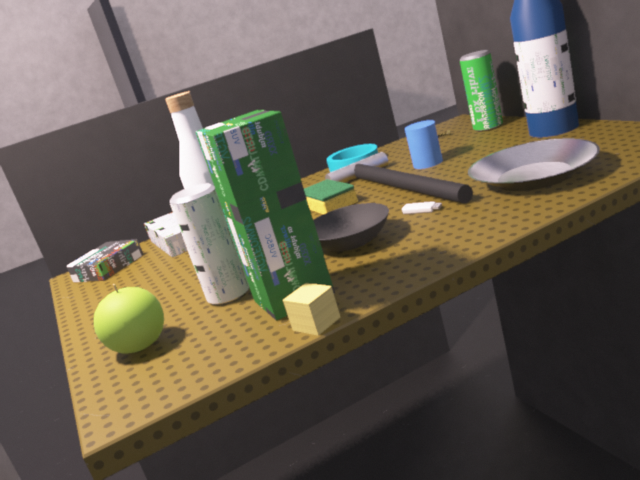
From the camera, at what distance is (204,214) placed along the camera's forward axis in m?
0.69

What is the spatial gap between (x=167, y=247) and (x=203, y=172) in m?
0.23

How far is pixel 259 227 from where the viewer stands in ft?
2.04

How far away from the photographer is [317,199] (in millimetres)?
933

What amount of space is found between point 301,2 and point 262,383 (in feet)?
13.80

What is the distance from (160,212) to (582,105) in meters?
0.87

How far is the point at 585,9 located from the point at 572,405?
0.83 meters

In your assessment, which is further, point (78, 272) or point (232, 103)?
point (232, 103)

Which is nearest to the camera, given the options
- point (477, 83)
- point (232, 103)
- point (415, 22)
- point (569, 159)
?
point (569, 159)

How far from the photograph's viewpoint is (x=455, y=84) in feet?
4.22

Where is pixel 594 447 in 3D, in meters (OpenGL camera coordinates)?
(0.580, -0.438, -1.334)

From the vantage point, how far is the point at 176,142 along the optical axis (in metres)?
1.37

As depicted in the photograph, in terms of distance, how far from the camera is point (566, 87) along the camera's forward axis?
96.3 centimetres

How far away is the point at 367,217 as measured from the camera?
82.7 centimetres

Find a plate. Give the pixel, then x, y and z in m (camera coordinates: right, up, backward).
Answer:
(534, 164), at (0.296, 0.104, -0.873)

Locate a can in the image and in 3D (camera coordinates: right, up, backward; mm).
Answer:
(481, 90), at (280, 260, -1096)

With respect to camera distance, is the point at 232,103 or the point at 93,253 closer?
the point at 93,253

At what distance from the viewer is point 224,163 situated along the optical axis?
59.5 cm

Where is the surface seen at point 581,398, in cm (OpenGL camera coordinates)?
(54.8, -33.2, -132.2)
